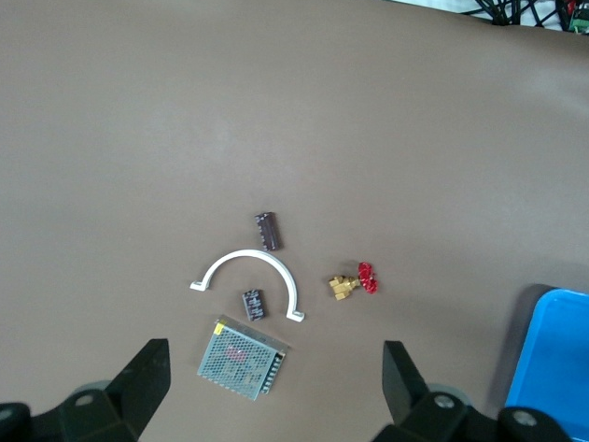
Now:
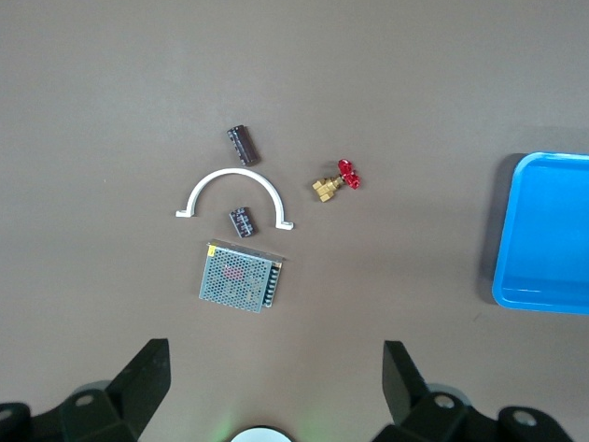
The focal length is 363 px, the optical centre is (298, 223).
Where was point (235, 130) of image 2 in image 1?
[264, 216]
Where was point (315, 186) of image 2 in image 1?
[331, 283]
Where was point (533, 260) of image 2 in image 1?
[548, 397]
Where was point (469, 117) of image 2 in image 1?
[495, 240]
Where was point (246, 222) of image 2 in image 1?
[258, 307]
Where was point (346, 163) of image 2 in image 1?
[367, 267]
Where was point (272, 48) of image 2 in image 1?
[312, 144]
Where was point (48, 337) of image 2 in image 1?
[38, 383]
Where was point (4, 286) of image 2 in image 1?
[9, 323]
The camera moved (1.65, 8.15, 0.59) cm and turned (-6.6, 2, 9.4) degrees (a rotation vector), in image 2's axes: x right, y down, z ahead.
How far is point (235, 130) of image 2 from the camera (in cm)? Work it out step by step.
Same point in image 1: (264, 216)
Lens distortion: small
Without the rotation = (264, 216) rotated by (6.6, -2, -9.4) degrees = (247, 181)
Parallax in y = 181 − 130 = 51 px
Pixels from centre = 181 − 223 = -42 px
Depth = (focal length × move down − pixels from centre × move ahead) ÷ parallax = (363 × 8.15 − (-42) × 0.59) ÷ 51 = (2958.45 − (-24.78)) ÷ 51 = 2983.23 ÷ 51 = 58.5 cm
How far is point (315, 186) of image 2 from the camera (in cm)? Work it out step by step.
Same point in image 1: (331, 283)
Lens distortion: small
Without the rotation = (331, 283) rotated by (6.6, -2, -9.4) degrees = (324, 236)
Parallax in y = 236 − 186 = 50 px
Pixels from centre = 236 − 223 = 13 px
Depth = (focal length × move down − pixels from centre × move ahead) ÷ parallax = (363 × 8.15 − 13 × 0.59) ÷ 50 = (2958.45 − 7.67) ÷ 50 = 2950.78 ÷ 50 = 59.0 cm
